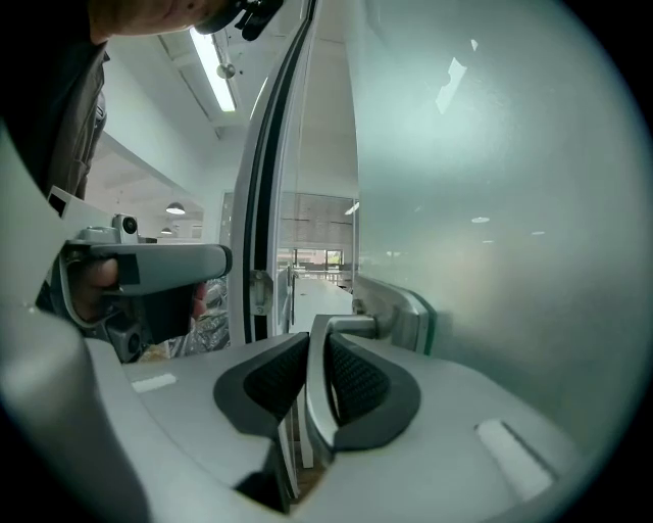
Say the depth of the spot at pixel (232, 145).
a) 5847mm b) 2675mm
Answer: b
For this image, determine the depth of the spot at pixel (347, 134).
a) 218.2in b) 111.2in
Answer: b
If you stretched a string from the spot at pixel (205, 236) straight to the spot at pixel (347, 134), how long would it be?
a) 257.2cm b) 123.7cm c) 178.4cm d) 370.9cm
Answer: d
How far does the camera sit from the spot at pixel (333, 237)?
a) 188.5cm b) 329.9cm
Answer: b
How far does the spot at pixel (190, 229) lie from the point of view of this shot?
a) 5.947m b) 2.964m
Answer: b
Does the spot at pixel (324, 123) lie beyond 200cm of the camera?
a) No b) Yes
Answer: b
